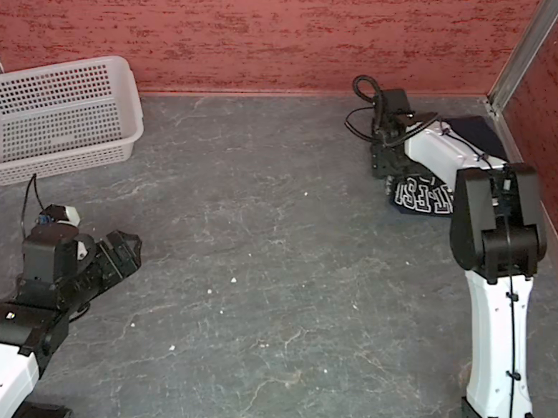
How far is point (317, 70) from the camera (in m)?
1.218
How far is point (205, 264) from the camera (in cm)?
96.1
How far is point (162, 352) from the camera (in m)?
0.858
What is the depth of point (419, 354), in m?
0.867
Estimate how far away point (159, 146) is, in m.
1.145
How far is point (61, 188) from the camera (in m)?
1.068
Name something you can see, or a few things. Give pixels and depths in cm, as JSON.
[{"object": "white plastic laundry basket", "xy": [21, 125], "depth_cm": 116.8}]
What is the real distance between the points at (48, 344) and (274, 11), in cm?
77.9
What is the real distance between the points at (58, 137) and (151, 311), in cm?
46.6
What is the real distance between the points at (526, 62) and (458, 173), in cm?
68.6
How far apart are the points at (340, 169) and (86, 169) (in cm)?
54.0
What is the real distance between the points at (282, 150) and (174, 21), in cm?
36.3
